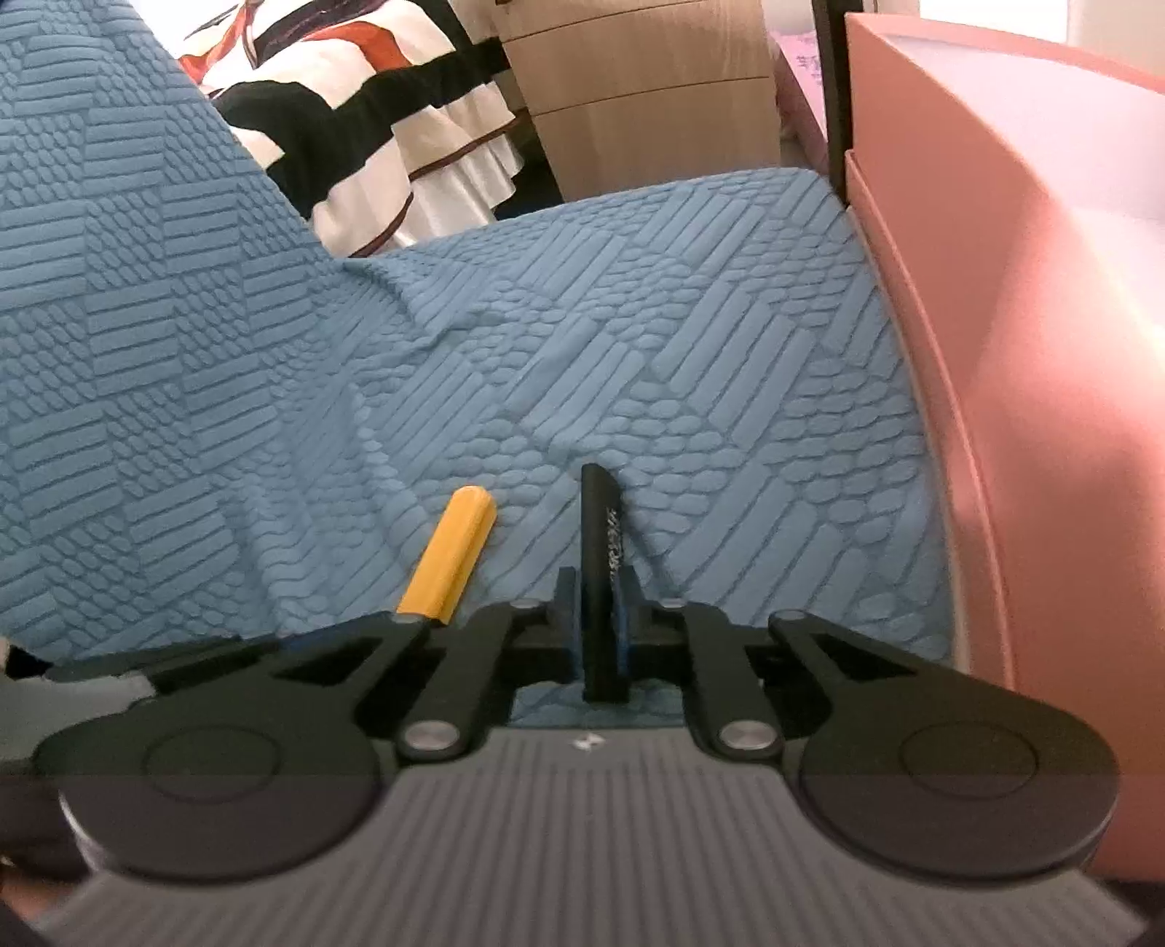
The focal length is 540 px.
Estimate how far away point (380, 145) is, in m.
0.491
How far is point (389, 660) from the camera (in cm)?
7.3
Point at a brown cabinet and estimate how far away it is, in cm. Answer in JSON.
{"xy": [641, 87], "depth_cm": 71.4}
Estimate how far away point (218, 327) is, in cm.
29.0
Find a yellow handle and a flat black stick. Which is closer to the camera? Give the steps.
Yellow handle: at (452, 553), depth ~ 20.4 cm
Flat black stick: at (600, 525), depth ~ 16.9 cm
Comparison: 16.9 < 20.4
Answer: flat black stick
